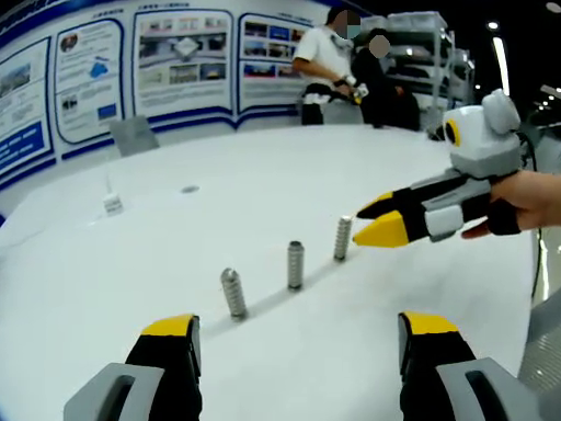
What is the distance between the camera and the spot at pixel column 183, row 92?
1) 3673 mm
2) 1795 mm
2

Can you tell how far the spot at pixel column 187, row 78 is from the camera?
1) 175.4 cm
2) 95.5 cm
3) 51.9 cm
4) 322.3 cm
1

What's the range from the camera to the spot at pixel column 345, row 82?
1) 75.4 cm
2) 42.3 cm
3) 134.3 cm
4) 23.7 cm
3

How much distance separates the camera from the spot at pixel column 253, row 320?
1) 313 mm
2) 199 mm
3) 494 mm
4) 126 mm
2

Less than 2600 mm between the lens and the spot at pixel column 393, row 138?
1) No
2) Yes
2

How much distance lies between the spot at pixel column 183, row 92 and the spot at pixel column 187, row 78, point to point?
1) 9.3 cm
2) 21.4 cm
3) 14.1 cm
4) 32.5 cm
3

